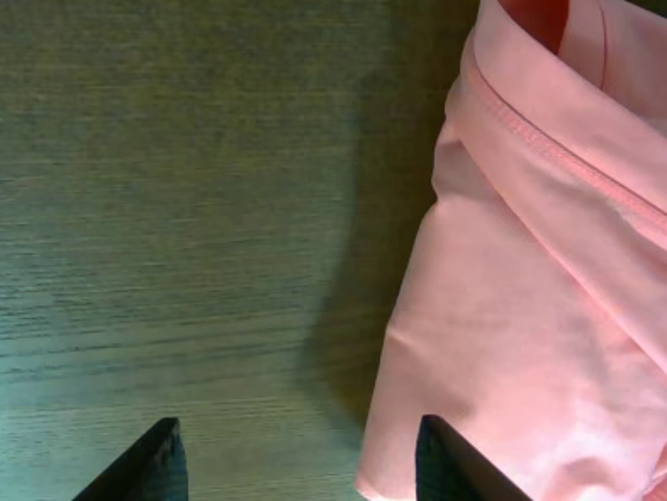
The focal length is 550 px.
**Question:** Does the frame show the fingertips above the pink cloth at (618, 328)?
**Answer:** no

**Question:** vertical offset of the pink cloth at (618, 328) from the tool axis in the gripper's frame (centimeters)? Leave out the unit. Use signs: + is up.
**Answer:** -2.7

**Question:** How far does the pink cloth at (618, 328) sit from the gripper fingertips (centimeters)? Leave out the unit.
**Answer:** 12.9

